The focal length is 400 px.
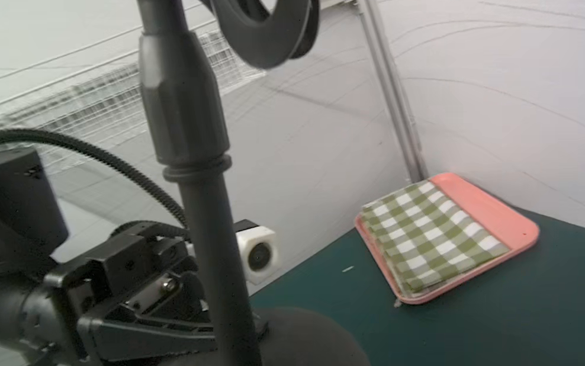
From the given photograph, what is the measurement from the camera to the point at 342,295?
61.4cm

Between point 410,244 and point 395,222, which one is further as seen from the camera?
point 395,222

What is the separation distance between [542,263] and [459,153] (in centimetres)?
26.3

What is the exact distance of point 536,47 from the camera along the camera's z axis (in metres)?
0.475

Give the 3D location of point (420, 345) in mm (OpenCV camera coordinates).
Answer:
(156, 183, 462)

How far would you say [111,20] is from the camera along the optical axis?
64.4 centimetres

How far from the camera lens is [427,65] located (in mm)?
682

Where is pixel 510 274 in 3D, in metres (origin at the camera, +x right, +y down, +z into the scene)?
(0.290, 0.113, 0.494)

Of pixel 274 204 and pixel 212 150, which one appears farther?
pixel 274 204

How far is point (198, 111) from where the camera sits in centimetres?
14.3

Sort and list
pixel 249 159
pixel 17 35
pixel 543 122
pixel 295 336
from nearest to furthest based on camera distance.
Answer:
1. pixel 295 336
2. pixel 543 122
3. pixel 17 35
4. pixel 249 159

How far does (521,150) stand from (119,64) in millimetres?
629

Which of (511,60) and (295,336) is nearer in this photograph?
(295,336)

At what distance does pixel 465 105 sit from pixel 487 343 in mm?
365

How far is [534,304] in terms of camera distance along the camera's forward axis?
1.438 feet

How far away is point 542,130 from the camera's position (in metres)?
0.517

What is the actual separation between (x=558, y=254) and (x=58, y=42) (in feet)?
2.479

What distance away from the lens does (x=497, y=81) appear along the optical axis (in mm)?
555

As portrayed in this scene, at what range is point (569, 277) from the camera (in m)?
0.449

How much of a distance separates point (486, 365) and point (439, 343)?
0.201 ft

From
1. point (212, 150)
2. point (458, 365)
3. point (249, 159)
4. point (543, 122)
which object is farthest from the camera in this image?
point (249, 159)

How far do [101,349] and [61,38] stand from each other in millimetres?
548

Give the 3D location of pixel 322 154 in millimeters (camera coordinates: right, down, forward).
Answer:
(66, -52, 790)
